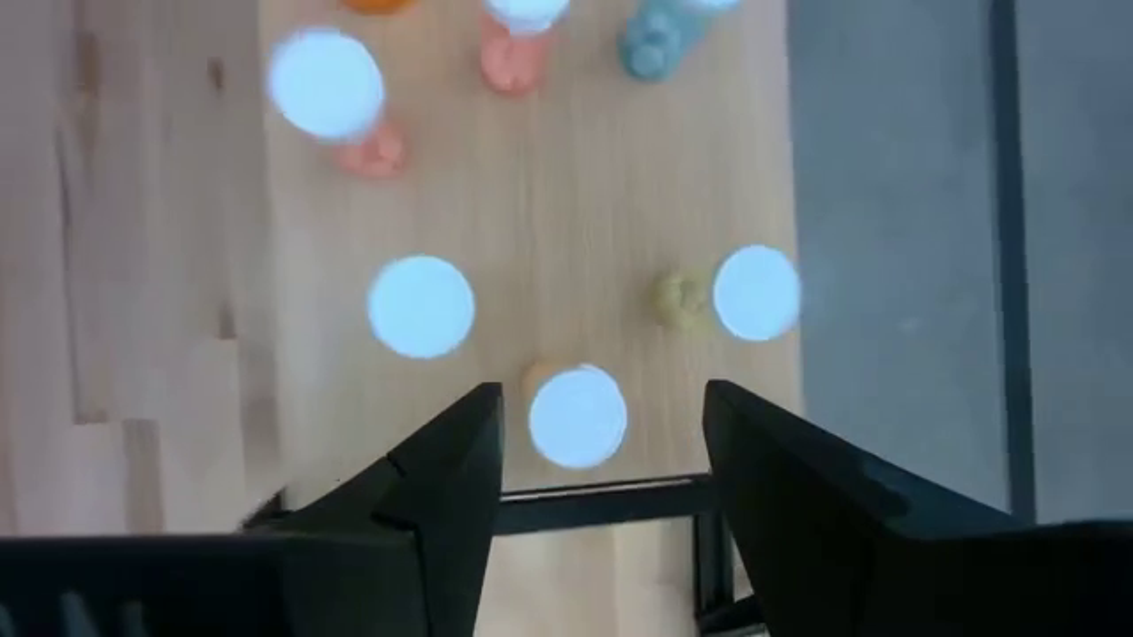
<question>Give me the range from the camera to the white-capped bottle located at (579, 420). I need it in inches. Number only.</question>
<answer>6.1</answer>
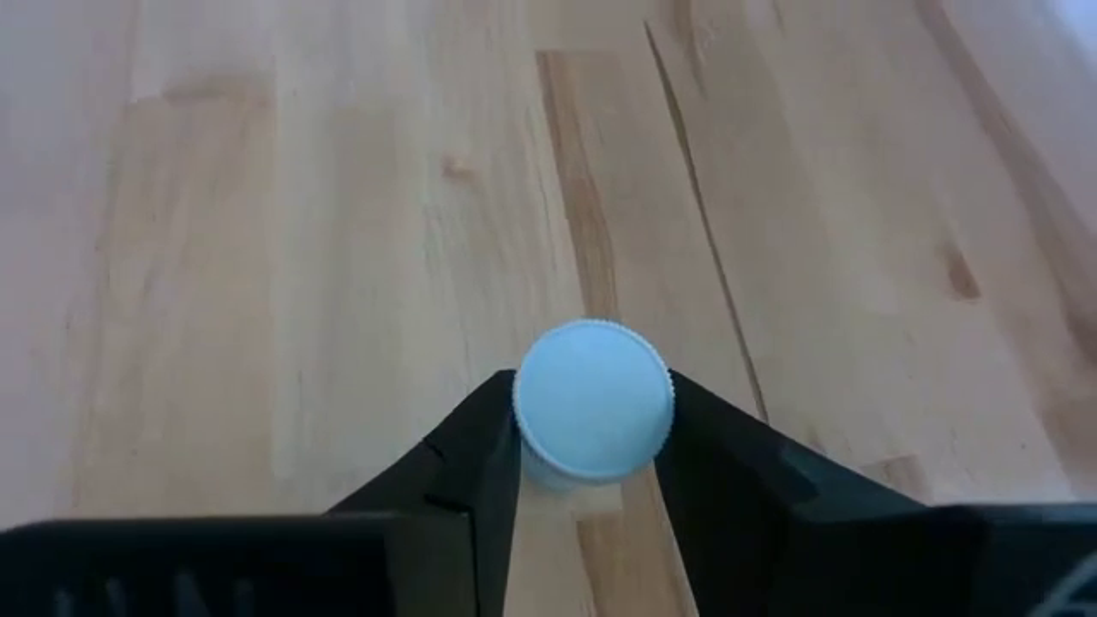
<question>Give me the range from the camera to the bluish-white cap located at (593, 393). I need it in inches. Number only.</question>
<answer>3.5</answer>
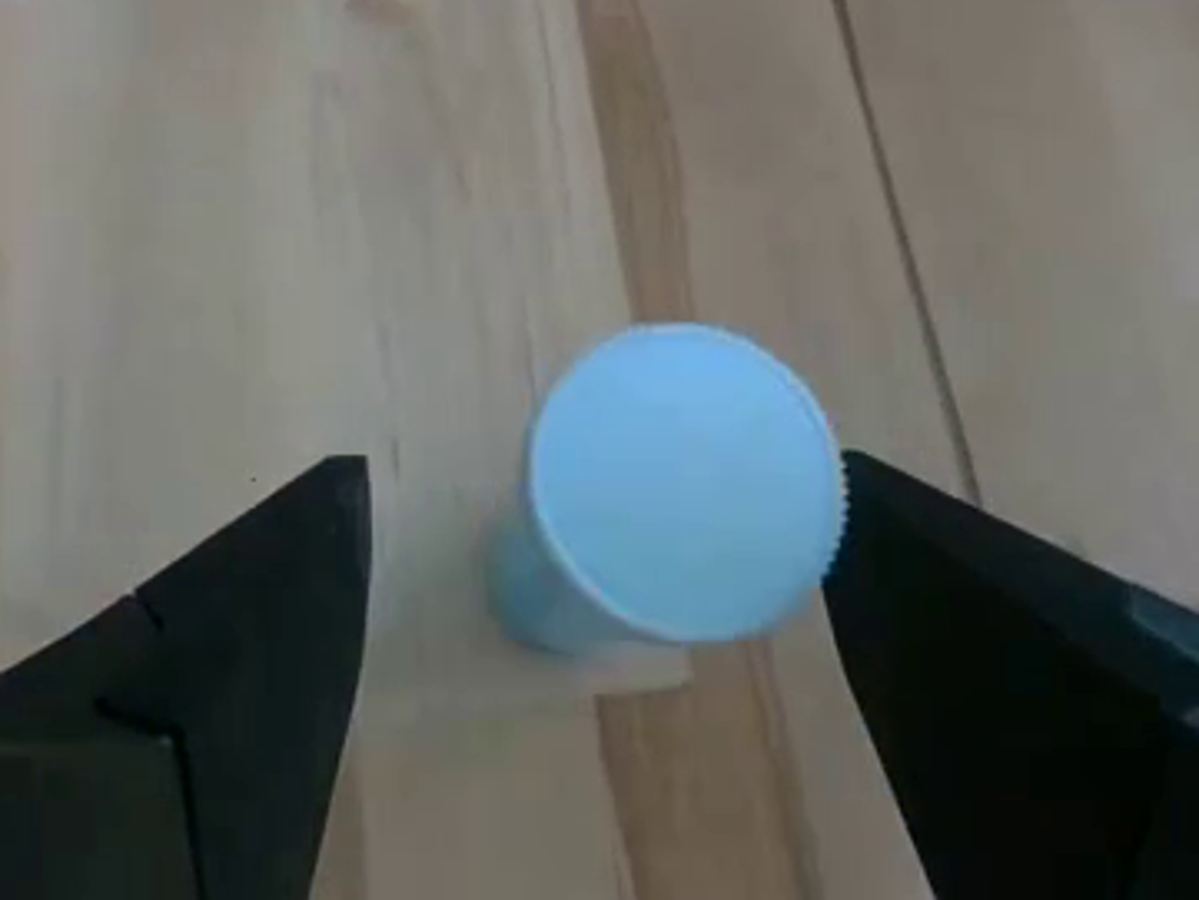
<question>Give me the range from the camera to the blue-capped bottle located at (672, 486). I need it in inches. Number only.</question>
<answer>3.4</answer>
